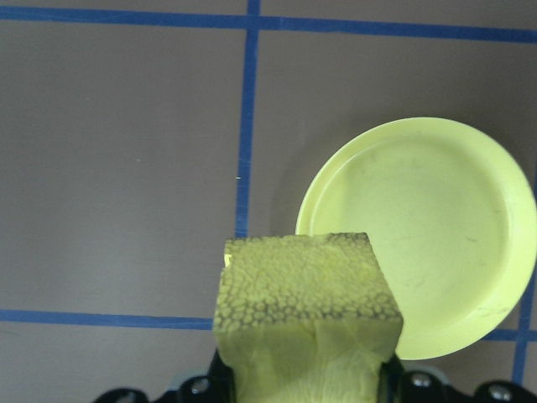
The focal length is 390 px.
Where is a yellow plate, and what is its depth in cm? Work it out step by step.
Position in the image: (442, 201)
Endpoints: (356, 137), (504, 316)
Size in pixels = √((504 - 356)² + (316 - 137)²) = 232 px
Actual size ≈ 18.4 cm
Depth = focal length · actual size / size in pixels = 390 · 18.4 / 232 = 30.9 cm
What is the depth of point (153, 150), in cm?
30.2
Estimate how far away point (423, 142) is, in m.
0.29
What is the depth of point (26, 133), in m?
0.30
